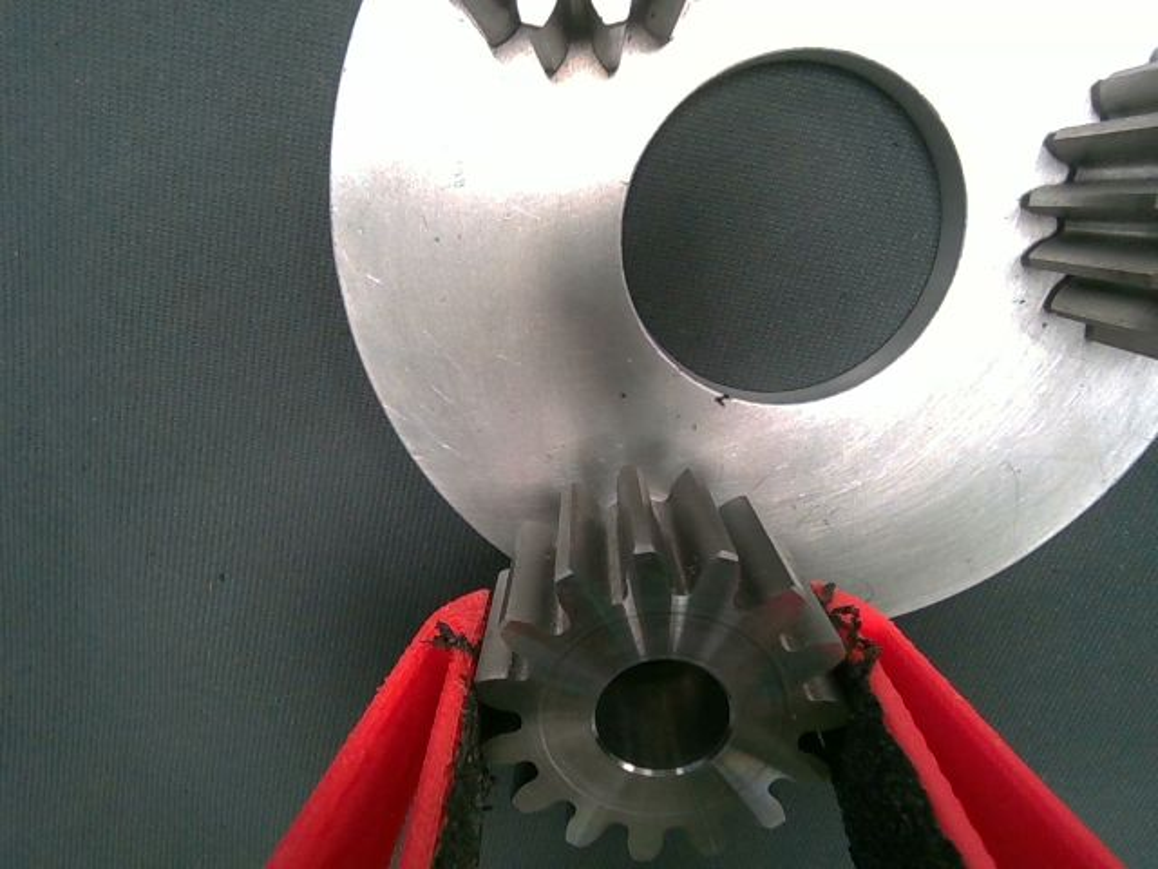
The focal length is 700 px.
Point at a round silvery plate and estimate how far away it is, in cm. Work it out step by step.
Position in the image: (473, 270)
Edge pixels: (346, 307), (1041, 307)
Apparent size = 1041 − 346 = 695 px
Physical size ≈ 10.6 cm
Distance from the camera = focal length × physical size ÷ apparent size = 700 × 10.6 ÷ 695 = 10.7 cm
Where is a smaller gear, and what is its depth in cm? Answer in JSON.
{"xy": [659, 697], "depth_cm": 8.0}
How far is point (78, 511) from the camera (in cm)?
12.4
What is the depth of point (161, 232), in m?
0.11
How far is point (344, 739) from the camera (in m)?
0.14
